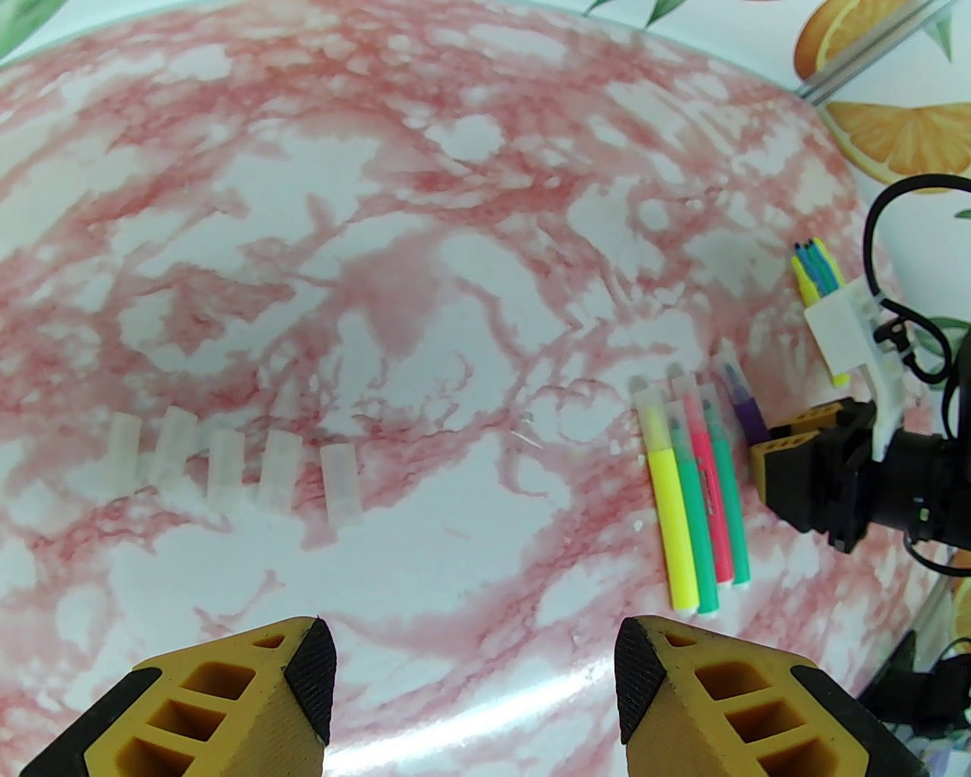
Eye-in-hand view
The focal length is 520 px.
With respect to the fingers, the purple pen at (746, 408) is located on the right.
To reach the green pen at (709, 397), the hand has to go right.
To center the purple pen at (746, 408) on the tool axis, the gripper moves 19.5 cm right and 6.6 cm down.
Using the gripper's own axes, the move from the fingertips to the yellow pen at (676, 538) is 12.3 cm right, 10.7 cm down and 12.7 cm forward.
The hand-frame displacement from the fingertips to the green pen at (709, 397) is 15.8 cm right, 5.3 cm down and 18.9 cm forward.
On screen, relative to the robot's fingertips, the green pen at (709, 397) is higher.
